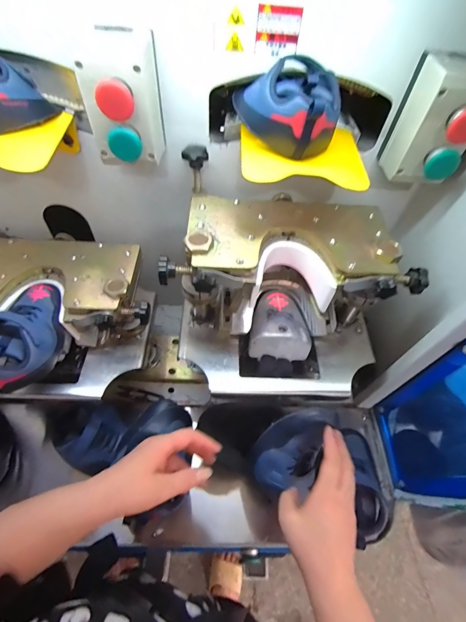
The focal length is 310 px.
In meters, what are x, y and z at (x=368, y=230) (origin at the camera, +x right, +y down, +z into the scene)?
(0.190, -0.114, 0.434)

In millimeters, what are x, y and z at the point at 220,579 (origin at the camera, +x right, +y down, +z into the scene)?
(-44, 907, 1045)

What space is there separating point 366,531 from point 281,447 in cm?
17.8

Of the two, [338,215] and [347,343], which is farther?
[347,343]

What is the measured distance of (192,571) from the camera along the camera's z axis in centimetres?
107.4

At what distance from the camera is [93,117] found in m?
0.353

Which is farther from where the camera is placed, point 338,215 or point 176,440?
point 338,215

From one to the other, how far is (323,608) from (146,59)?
58.0 centimetres

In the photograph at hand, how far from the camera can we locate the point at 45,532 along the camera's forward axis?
294mm

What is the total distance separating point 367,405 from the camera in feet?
2.013

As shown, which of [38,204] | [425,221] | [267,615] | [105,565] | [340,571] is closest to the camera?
[340,571]

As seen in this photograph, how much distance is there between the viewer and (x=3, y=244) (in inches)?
20.43

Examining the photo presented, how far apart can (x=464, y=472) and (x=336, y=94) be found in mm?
490

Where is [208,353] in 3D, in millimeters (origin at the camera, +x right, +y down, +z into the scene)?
(-39, 67, 488)

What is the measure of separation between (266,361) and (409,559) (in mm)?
1181

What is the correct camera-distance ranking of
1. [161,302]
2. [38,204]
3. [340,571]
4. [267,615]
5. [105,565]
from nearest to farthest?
[340,571] → [105,565] → [38,204] → [161,302] → [267,615]

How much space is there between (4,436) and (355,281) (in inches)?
25.17

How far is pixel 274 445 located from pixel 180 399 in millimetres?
247

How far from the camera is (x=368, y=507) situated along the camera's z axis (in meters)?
0.487

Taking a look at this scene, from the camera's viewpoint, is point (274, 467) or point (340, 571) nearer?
point (340, 571)

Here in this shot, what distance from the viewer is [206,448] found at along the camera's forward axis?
1.290 feet

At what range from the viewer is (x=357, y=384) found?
2.129ft

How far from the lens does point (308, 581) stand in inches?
12.62
